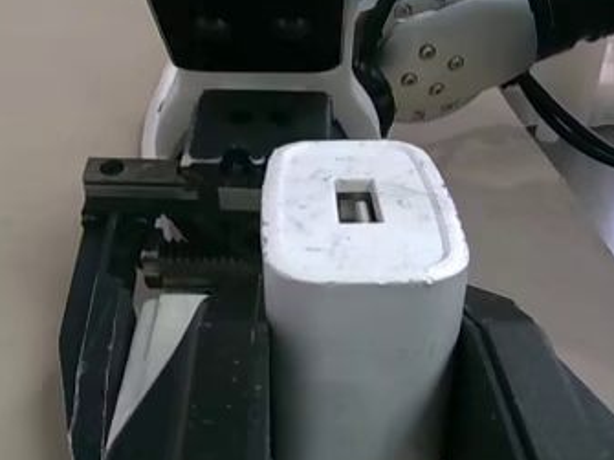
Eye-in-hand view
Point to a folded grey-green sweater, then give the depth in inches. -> I don't see any folded grey-green sweater in this image.
